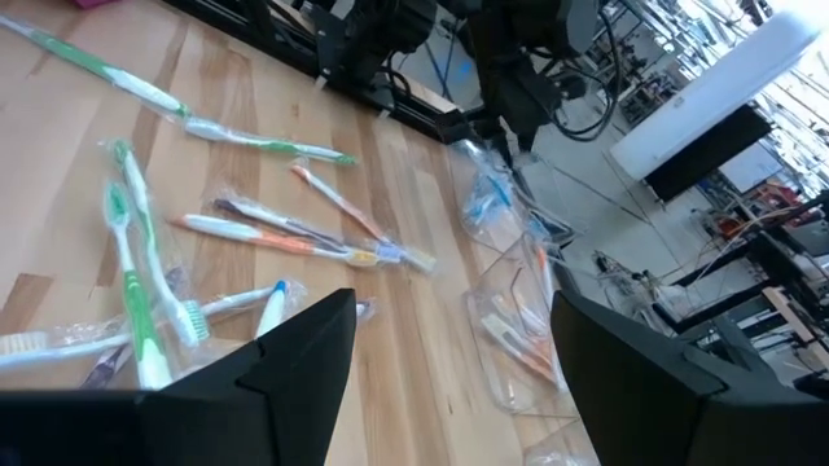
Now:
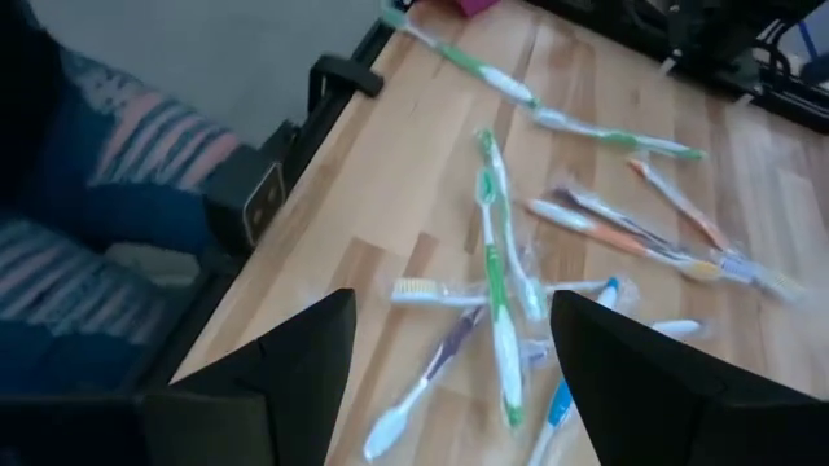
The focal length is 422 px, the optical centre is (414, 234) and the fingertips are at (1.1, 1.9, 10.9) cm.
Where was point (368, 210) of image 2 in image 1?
out of view
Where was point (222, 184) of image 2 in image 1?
out of view
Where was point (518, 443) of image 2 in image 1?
out of view
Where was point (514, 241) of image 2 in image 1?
[161, 263]
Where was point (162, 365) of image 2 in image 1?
out of view
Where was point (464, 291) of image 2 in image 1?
[99, 333]
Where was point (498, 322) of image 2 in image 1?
[143, 361]
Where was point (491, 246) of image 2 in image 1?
[130, 273]
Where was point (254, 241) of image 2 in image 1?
out of view
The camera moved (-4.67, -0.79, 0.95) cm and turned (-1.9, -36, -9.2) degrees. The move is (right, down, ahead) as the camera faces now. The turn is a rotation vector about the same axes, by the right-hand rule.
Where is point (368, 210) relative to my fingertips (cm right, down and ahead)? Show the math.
Match in image 1: out of view, so can't triangulate
Depth: about 31.3 cm
Right of the camera = (x - centre x) * depth / focal length = (368 - 414) * 31.3 / 422 = -3.4 cm
Down from the camera = (y - centre y) * depth / focal length = (210 - 234) * 31.3 / 422 = -1.8 cm
Offset = (right, down, depth) - fingertips = (-3.4, -1.8, 31.3) - (1.1, 1.9, 10.9) = (-4.5, -3.7, 20.4) cm
If I closed now, would that point be between the fingertips? no
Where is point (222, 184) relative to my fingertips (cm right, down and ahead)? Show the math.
Match in image 1: out of view, so can't triangulate
Depth: about 23.4 cm
Right of the camera = (x - centre x) * depth / focal length = (222 - 414) * 23.4 / 422 = -10.6 cm
Down from the camera = (y - centre y) * depth / focal length = (184 - 234) * 23.4 / 422 = -2.8 cm
Offset = (right, down, depth) - fingertips = (-10.6, -2.8, 23.4) - (1.1, 1.9, 10.9) = (-11.7, -4.7, 12.5) cm
If I closed now, would that point be between the fingertips? no
